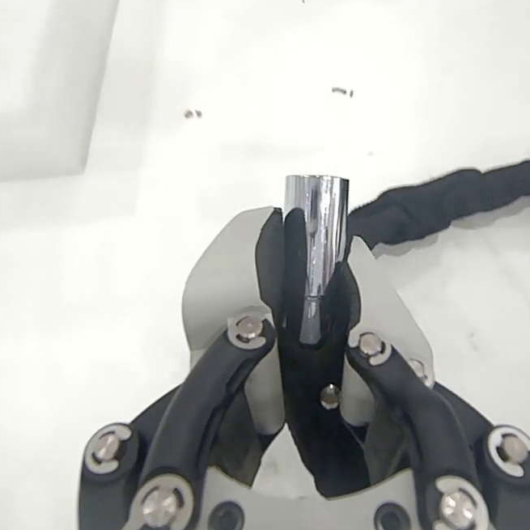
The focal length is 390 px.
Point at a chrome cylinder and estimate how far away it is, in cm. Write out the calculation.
Pixel: (317, 220)
Edges: (310, 344), (317, 175)
Span in pixels = √((317 − 310)² + (344 − 175)²) = 169 px
True span ≈ 4.7 cm
Distance = focal length × true span ÷ span in pixels = 390 × 4.7 ÷ 169 = 10.8 cm
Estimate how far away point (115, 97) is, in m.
0.210
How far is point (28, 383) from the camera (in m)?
0.151
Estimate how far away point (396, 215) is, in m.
0.163
